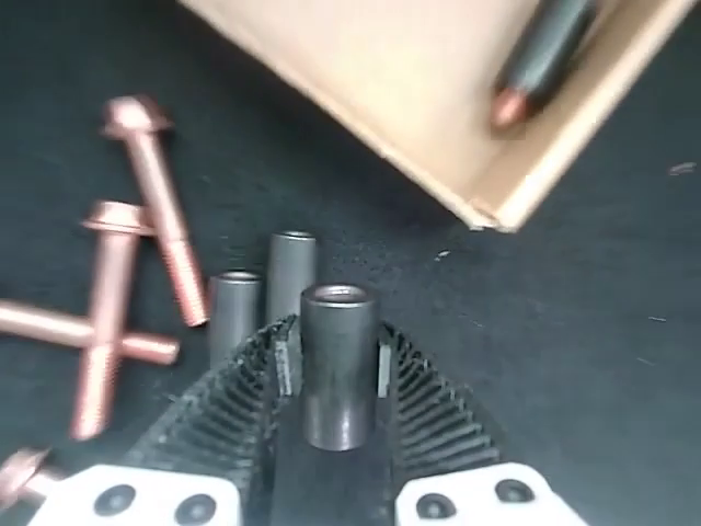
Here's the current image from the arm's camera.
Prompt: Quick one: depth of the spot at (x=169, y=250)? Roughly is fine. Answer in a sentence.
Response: The distance from the camera to the spot at (x=169, y=250) is 17 cm.

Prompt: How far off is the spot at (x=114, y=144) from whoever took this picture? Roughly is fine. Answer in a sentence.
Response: In this image, the depth of the spot at (x=114, y=144) is roughly 17 cm.

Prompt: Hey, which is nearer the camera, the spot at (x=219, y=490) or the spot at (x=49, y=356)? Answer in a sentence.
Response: In this photo, of the spot at (x=219, y=490) and the spot at (x=49, y=356), the one closer to the camera is the spot at (x=219, y=490).

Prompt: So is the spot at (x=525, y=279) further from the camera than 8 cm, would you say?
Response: Yes.

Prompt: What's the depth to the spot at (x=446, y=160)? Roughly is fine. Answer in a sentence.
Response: The range from the camera to the spot at (x=446, y=160) is 17 cm.

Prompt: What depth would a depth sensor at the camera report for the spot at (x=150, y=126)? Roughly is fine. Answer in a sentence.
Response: From the viewpoint of this photo, the spot at (x=150, y=126) is 16 cm away.

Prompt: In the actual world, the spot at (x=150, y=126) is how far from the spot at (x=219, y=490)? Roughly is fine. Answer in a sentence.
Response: The Euclidean distance from the spot at (x=150, y=126) to the spot at (x=219, y=490) measures 13 cm.

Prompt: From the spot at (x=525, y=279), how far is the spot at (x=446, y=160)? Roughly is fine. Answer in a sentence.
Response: The distance from the spot at (x=525, y=279) to the spot at (x=446, y=160) is 5 cm.

